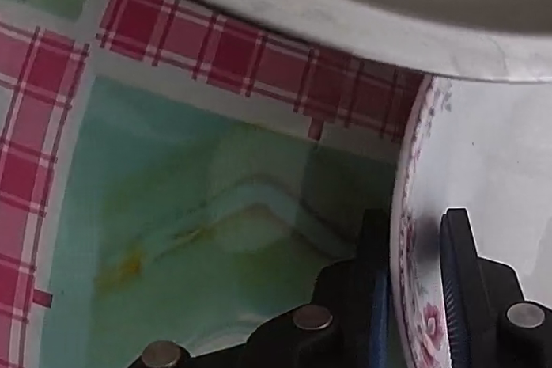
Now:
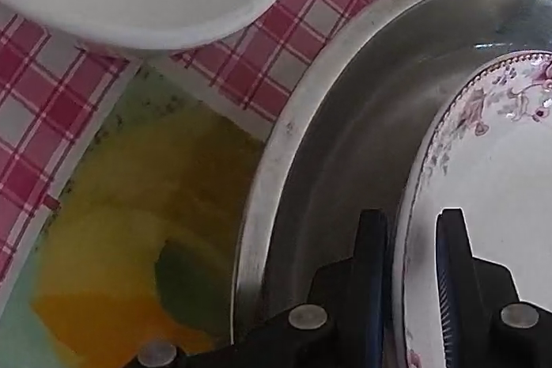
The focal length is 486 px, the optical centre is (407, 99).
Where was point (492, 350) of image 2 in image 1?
on the gripper
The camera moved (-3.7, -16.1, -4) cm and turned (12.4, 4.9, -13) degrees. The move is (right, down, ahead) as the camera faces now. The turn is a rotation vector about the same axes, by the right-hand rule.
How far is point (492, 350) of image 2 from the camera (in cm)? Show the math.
Same point in image 1: it moves with the camera, so can't triangulate
Depth ~ 7.3 cm
